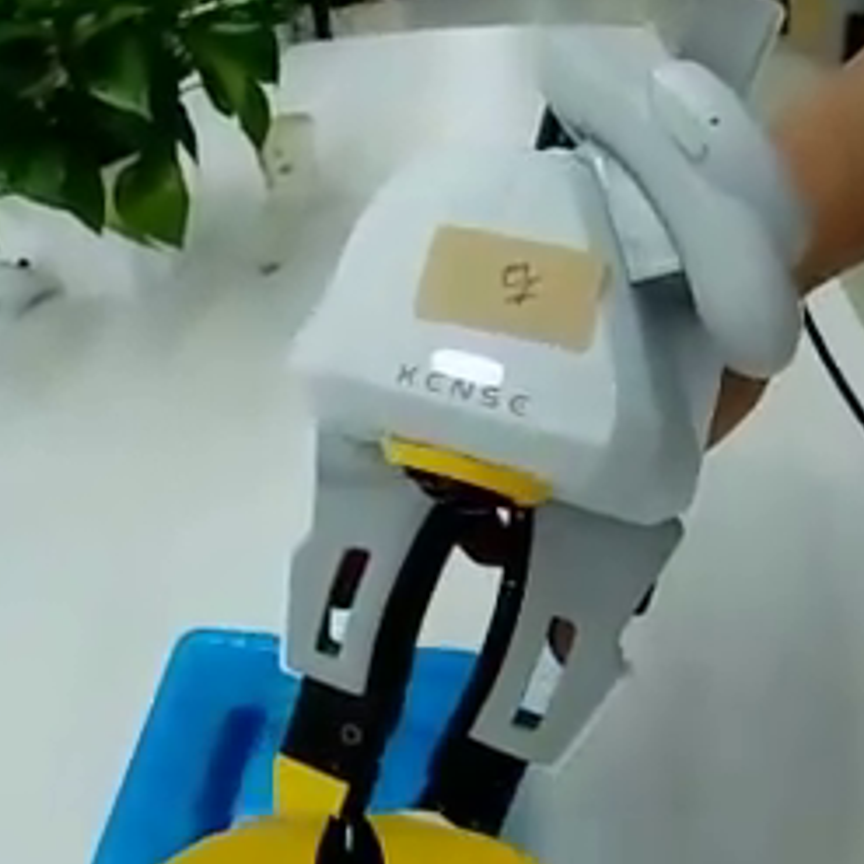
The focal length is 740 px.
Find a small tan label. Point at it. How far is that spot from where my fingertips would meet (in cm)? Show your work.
Where the fingertips would meet: pixel (364, 826), depth ≈ 11.6 cm
Small tan label: pixel (505, 285), depth ≈ 10.0 cm
Forward = object depth - fingertip depth = 10.0 - 11.6 = -1.6 cm
Right of the fingertips ≈ 1.9 cm
Down from the fingertips ≈ -8.6 cm
Distance = √(forward² + right² + down²) = √((-1.6)² + 1.9² + (-8.6)²) = 9.0 cm
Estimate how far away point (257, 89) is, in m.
0.521
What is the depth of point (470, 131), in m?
0.827
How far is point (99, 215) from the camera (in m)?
0.491
